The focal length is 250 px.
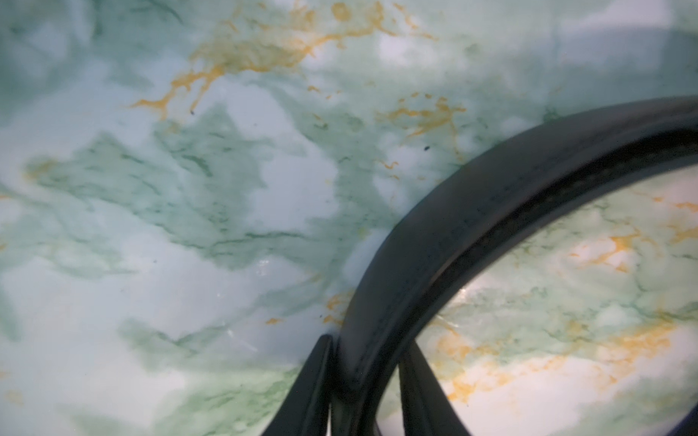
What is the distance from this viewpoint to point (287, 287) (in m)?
0.092

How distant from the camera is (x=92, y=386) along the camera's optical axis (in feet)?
0.326

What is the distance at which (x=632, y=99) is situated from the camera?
0.079 metres

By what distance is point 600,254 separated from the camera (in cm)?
9.4

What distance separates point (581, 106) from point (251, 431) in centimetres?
16.6

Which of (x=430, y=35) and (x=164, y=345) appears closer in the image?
(x=430, y=35)

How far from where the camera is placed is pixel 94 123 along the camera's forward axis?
75 mm

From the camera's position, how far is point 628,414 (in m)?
0.121

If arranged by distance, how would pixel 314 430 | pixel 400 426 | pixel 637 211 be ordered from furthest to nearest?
pixel 400 426 → pixel 637 211 → pixel 314 430

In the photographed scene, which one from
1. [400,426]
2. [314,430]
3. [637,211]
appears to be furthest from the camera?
[400,426]

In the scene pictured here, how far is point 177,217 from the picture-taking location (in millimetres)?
83

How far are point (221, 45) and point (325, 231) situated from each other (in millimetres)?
59

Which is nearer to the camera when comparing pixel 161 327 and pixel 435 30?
pixel 435 30

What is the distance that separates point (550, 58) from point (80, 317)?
17.3 cm

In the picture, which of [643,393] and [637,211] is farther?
[643,393]

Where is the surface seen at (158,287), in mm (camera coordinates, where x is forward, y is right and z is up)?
(90, -64, -22)

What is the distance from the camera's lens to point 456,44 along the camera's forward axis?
72mm

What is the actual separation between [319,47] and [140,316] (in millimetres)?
102

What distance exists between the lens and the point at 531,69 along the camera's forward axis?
0.075 metres

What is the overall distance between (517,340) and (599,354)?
1.66 inches

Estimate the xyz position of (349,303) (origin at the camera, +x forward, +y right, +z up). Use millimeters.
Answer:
(93, 1, -29)

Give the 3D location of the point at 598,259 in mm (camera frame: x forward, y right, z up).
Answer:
(95, 96, -15)

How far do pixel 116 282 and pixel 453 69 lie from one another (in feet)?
0.413
